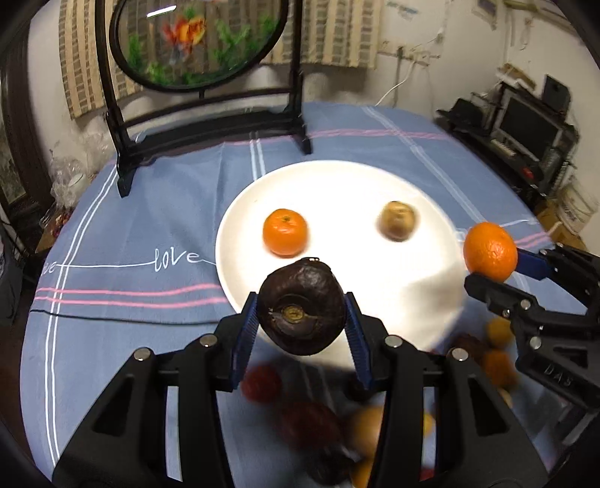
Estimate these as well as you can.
pixel 446,294 depth (from camera) - 7.3 in
pixel 354,262 / pixel 420,281 distance - 2.9 in
camera range to pixel 179,67 - 10.3 in
pixel 179,67 ↔ pixel 194,327 distance - 15.1 in
pixel 420,281 z-depth - 8.4 in
depth of pixel 354,262 - 9.0 in
